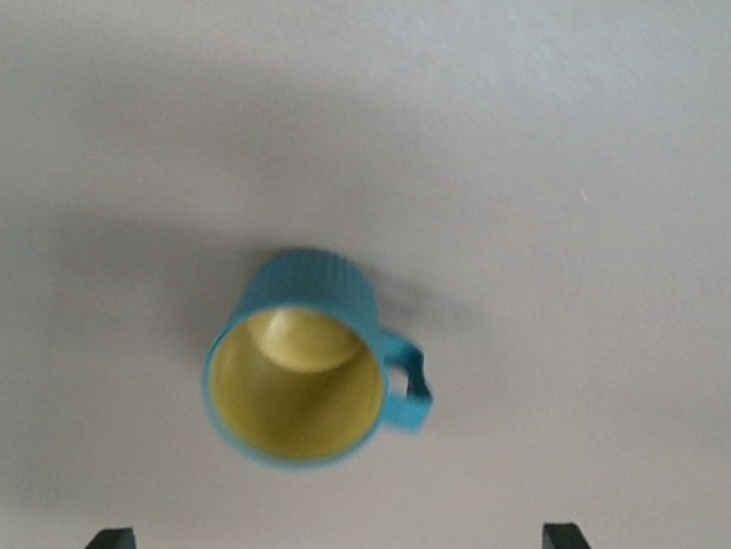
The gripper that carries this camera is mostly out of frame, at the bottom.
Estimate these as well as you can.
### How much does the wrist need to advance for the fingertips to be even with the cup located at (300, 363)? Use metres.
Something like 0.233 m.

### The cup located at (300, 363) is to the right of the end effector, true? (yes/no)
no

